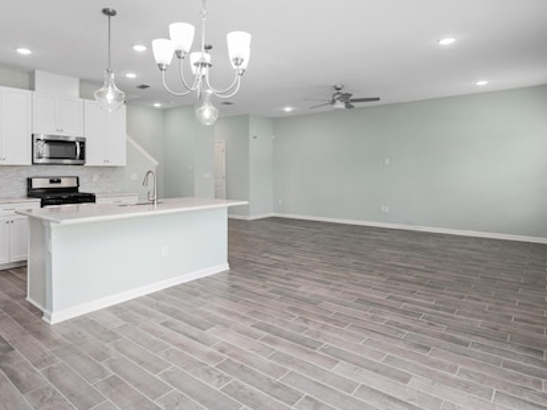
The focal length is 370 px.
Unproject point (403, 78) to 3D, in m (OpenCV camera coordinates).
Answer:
(2.03, -2.02, 6.05)

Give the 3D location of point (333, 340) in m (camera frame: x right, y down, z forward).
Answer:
(0.44, 1.03, 3.01)

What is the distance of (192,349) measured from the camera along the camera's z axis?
9.04 feet

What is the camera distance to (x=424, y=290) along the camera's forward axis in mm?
4332

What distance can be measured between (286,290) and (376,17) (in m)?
2.91

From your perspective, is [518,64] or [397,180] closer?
[518,64]

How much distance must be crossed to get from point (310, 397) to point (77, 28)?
3.88 metres

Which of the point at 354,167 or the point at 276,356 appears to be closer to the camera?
the point at 276,356

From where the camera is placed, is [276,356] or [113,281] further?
[113,281]

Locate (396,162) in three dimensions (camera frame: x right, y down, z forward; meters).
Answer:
(2.62, -0.96, 8.37)

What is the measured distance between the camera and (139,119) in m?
8.05

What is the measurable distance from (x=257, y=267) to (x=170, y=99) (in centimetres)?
415

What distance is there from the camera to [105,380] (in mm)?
2317

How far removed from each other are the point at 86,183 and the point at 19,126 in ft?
4.73

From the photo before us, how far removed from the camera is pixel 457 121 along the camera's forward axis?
7605mm

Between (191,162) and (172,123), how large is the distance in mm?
1053

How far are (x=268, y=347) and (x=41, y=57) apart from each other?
4.46m

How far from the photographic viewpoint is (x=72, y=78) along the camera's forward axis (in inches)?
215

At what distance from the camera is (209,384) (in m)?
2.34

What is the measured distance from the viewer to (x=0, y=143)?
182 inches

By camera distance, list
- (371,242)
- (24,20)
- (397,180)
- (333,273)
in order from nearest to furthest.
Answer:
1. (24,20)
2. (333,273)
3. (371,242)
4. (397,180)

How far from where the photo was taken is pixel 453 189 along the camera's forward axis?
776cm

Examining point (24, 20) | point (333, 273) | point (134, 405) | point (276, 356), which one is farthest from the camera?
point (333, 273)
